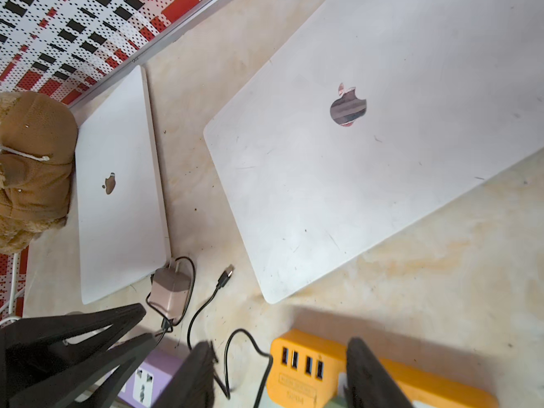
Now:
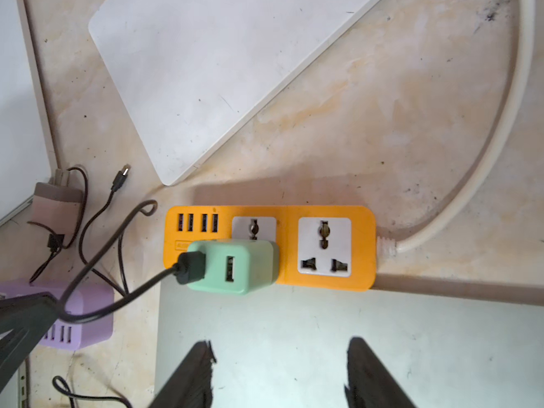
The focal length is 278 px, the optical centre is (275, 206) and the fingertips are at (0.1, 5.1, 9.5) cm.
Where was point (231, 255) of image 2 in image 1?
out of view
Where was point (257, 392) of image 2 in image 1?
out of view
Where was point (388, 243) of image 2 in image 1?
out of view
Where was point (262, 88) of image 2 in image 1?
[372, 236]
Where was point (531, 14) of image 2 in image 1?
out of view
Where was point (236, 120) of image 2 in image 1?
[343, 261]
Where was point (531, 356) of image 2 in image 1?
out of view
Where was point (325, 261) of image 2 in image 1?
out of view
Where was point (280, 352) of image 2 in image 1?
out of view
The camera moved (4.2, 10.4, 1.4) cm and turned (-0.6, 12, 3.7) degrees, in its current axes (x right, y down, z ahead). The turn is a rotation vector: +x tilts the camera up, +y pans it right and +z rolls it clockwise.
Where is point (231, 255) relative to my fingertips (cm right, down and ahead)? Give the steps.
Same point in image 1: out of view, so can't triangulate
Depth by eye ≈ 14.9 cm
Right of the camera ≈ -2.3 cm
Down from the camera ≈ 2.4 cm
Offset = (right, down, depth) - fingertips = (-2.3, 2.4, 14.9) - (0.1, 5.1, 9.5) = (-2.4, -2.7, 5.4) cm
Is that point where the fingertips would close? no
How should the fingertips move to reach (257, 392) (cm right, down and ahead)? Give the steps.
Same point in image 1: out of view, so can't triangulate
Depth by eye ≈ 19.8 cm
Right of the camera ≈ -1.3 cm
Down from the camera ≈ 12.4 cm
Offset = (right, down, depth) - fingertips = (-1.3, 12.4, 19.8) - (0.1, 5.1, 9.5) = (-1.4, 7.3, 10.3) cm
Is that point where the fingertips would close? no
